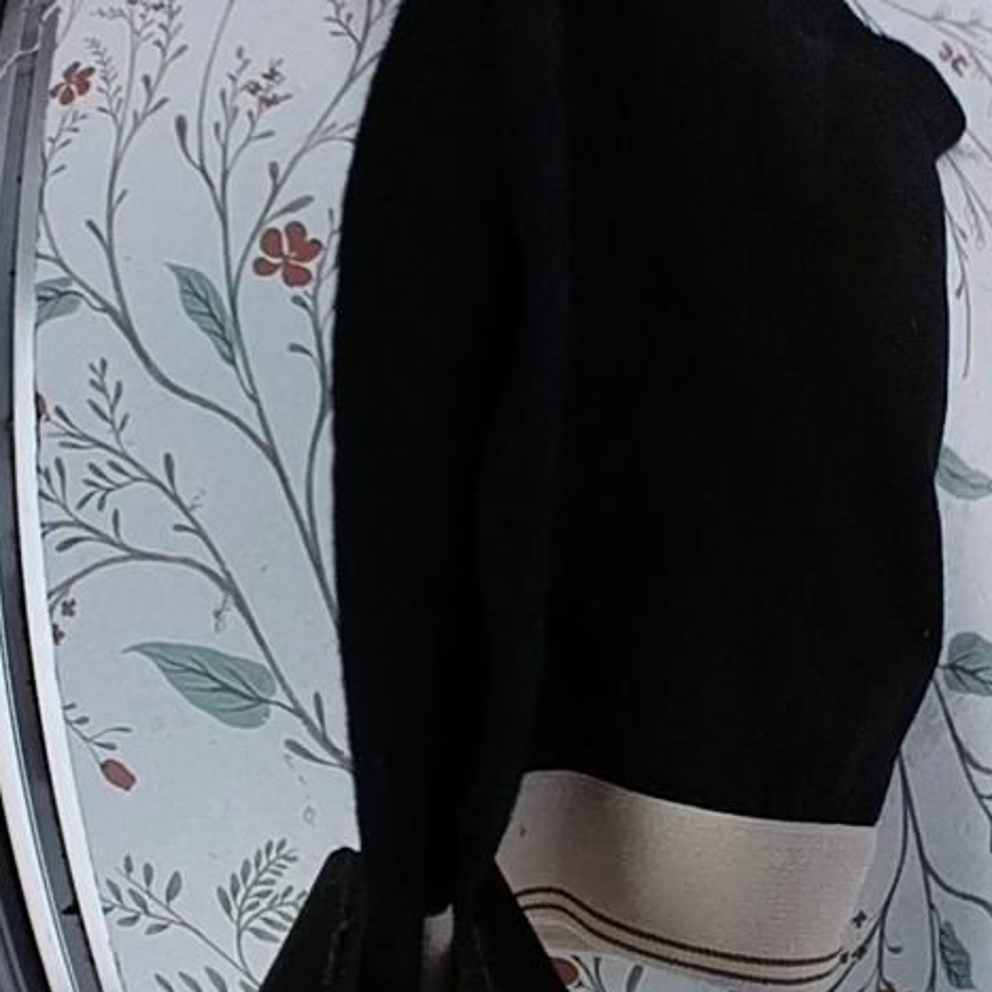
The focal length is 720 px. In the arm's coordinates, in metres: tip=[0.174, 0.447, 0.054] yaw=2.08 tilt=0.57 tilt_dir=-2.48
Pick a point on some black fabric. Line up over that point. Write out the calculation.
Black fabric: at (642, 309)
Going straight down, the gripper lands at: (429, 792)
Error right in the image: about 0.045 m
Error up in the image: about 0.093 m
Image right, in the arm's axes = (cos(yaw), sin(yaw)) = (cos(2.08), sin(2.08)) = (-0.487, 0.873)
Image up, in the arm's axes = (-sin(yaw), cos(yaw)) = (-0.873, -0.487)
Move = error right * image right + error up * image up = 0.045 * (-0.487, 0.873) + 0.093 * (-0.873, -0.487) = (-0.103, -0.006) m
Target = tip + move = (0.174, 0.447) + (-0.103, -0.006) = (0.071, 0.441) m
Distance to move = sqrt((-0.103)^2 + (-0.006)^2) = 0.103 m
Lined up before moving (within 0.02 m)? 0.103 >= 0.02, so no
